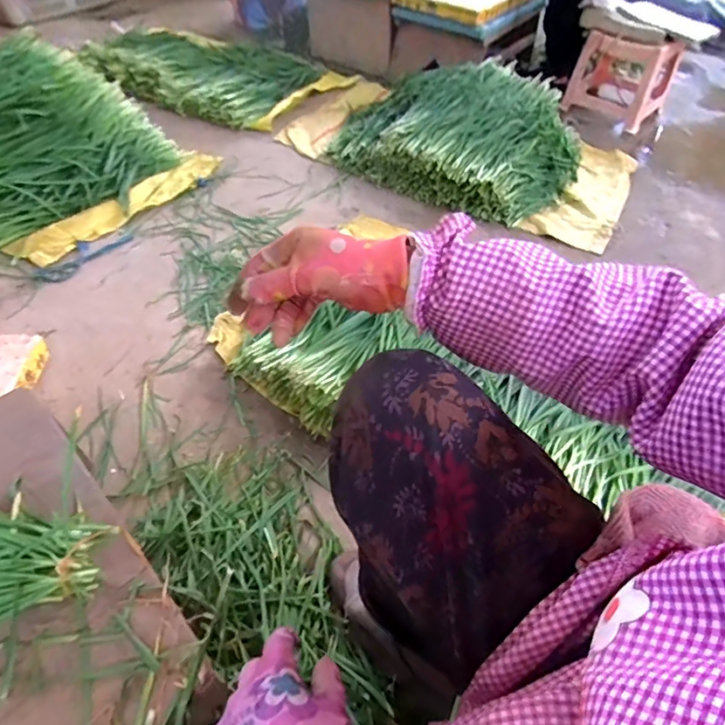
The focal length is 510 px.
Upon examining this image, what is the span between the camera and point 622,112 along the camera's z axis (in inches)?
76.57

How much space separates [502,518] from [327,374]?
49.5 cm

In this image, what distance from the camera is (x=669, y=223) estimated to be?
138.1 cm

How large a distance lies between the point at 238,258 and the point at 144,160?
0.456 metres

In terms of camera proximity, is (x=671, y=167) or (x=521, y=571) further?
(x=671, y=167)

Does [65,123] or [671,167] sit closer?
[65,123]

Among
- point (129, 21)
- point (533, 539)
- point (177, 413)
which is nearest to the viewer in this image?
point (533, 539)

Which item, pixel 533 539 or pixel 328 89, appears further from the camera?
pixel 328 89

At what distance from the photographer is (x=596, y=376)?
0.367 m

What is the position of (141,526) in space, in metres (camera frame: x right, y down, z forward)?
(-0.319, 0.236, 0.741)

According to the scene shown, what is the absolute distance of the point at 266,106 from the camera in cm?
159.1

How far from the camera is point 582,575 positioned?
0.343 metres

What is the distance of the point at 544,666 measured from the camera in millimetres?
343

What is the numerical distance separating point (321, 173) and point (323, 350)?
754mm

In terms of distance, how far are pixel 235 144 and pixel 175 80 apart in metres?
0.286

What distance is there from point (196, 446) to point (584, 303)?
0.671 metres

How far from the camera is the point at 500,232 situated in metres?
1.335

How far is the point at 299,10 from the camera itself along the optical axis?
196.1 cm

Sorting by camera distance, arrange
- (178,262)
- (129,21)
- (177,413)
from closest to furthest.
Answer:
(177,413) → (178,262) → (129,21)

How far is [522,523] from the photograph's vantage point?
1.164 ft

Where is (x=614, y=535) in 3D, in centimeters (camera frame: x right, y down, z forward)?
(18.5, 12.7, 37.7)

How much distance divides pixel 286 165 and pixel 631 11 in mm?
1200

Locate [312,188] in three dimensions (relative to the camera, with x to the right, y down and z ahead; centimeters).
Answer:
(-13.3, -46.0, 135.6)
